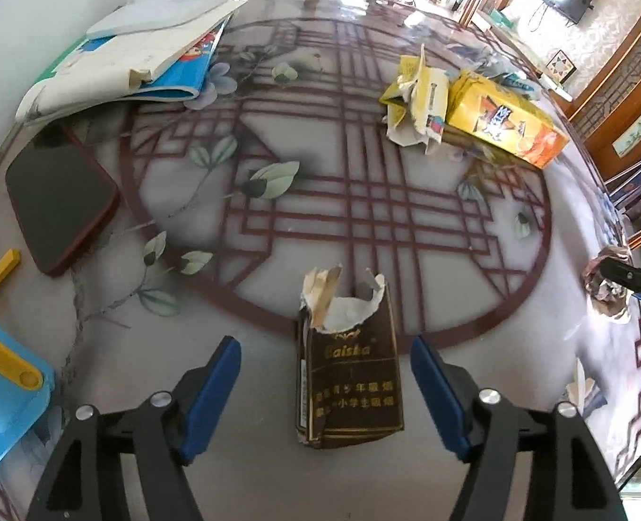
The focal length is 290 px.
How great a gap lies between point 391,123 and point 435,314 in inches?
6.06

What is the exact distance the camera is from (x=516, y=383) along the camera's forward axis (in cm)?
15.7

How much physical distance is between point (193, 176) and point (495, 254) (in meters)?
0.23

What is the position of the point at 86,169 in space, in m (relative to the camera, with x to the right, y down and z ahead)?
(-0.182, -0.071, 0.163)

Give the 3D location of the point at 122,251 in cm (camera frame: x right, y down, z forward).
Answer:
(-12.3, -0.6, 15.1)

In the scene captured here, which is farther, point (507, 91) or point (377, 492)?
point (507, 91)

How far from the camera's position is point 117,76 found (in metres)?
0.15

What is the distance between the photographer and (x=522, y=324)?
175mm

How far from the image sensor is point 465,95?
0.21 metres

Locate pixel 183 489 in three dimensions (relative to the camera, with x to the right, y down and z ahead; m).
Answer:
(-0.030, 0.050, 0.044)

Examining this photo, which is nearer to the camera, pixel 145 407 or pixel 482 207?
pixel 145 407

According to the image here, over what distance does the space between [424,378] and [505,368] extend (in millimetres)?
114

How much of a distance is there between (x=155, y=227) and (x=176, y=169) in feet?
0.15

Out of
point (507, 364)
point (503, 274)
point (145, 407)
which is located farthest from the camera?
point (503, 274)

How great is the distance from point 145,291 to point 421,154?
22.5cm

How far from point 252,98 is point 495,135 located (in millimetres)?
236

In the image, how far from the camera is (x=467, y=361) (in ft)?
0.52

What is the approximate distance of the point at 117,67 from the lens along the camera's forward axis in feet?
0.49

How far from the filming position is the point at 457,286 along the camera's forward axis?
7.00 inches

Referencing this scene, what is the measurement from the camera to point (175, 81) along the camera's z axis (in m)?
0.19

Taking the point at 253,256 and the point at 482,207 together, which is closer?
the point at 253,256

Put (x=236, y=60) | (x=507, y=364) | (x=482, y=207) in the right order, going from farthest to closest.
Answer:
1. (x=236, y=60)
2. (x=482, y=207)
3. (x=507, y=364)

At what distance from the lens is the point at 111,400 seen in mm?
117
